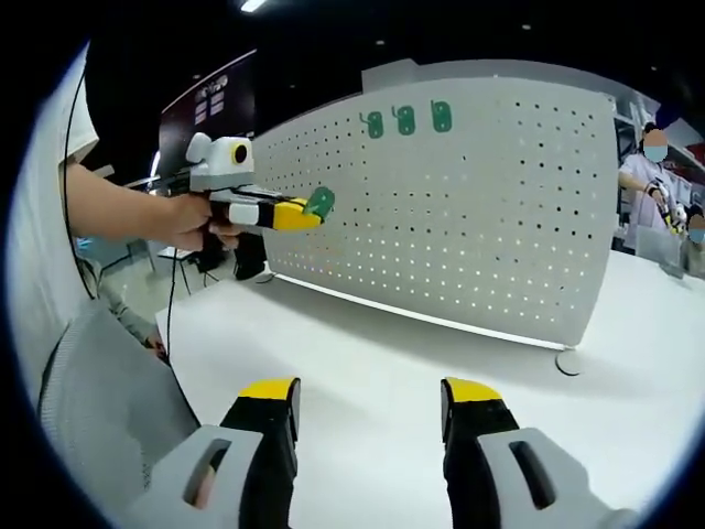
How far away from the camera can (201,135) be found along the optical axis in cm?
18.7

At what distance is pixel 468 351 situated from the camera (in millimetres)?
301

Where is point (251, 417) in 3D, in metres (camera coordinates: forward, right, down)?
(0.064, -0.041, 0.052)

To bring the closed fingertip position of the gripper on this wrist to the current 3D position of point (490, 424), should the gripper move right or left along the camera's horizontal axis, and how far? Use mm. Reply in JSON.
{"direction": "right", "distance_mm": 31}

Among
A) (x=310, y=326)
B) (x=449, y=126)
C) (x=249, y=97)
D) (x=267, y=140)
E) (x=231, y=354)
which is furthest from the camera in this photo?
(x=249, y=97)

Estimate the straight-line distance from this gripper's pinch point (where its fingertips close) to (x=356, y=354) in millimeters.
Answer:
204

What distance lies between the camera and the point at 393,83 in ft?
7.070

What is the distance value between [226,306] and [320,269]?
0.242 m

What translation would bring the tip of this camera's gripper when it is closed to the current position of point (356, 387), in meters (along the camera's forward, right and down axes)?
(0.136, -0.023, 0.088)

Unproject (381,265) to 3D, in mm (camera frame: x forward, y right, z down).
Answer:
(394, 26, -11)

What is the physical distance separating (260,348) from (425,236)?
312 mm

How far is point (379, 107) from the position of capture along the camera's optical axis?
0.285 meters

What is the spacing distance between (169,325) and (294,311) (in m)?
0.318

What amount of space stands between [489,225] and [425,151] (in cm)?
13.0

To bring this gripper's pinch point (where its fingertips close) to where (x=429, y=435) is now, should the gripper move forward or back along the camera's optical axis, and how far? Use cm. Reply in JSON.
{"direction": "forward", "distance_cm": 6.2}

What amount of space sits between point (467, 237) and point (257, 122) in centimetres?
68.1

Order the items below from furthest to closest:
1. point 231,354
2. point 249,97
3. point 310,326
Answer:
point 249,97
point 310,326
point 231,354

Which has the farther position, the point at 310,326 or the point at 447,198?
the point at 310,326

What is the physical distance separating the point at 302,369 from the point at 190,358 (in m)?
0.218

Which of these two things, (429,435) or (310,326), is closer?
(429,435)

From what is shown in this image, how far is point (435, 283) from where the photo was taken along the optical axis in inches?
13.69

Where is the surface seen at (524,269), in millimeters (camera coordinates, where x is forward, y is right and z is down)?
(260, 212, -3)

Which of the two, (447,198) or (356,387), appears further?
(447,198)

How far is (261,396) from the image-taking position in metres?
0.079

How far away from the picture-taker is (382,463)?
0.543ft

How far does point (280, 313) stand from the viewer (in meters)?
0.435

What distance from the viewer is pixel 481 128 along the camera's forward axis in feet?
0.738
